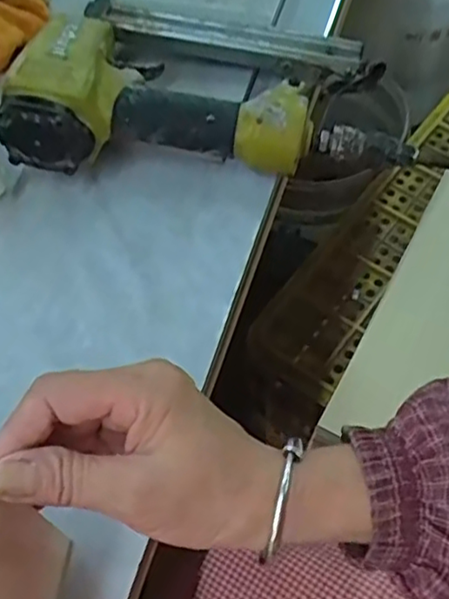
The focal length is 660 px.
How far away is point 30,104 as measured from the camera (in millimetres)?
407

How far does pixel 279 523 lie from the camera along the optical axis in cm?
25.1

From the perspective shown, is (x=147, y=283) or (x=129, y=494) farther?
(x=147, y=283)

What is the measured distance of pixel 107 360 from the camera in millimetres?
393

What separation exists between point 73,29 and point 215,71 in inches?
4.23

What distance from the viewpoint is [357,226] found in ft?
2.991

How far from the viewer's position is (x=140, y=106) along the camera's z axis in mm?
429

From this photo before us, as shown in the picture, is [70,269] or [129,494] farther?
[70,269]

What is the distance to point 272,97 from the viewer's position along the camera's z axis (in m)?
0.427

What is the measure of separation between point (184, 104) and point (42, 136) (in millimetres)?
93

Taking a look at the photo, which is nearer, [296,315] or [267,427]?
[296,315]

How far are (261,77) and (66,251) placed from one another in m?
0.203

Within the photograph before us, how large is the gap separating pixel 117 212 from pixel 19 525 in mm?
238

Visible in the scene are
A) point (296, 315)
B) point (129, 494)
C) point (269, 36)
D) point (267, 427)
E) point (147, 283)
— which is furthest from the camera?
point (267, 427)

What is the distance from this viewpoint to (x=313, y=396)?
31.44 inches

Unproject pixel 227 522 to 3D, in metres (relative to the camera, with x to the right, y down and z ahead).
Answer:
(0.001, 0.084, 0.243)

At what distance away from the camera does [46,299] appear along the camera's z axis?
0.414 metres

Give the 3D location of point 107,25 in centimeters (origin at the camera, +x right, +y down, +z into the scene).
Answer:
(-8.2, -19.0, 46.8)

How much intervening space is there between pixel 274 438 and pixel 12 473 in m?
0.830

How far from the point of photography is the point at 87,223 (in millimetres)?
448

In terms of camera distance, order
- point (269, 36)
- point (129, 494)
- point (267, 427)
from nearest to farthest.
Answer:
point (129, 494) → point (269, 36) → point (267, 427)

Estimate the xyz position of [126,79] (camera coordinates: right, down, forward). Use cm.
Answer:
(-6.5, -14.5, 44.2)

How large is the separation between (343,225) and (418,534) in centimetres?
68.6
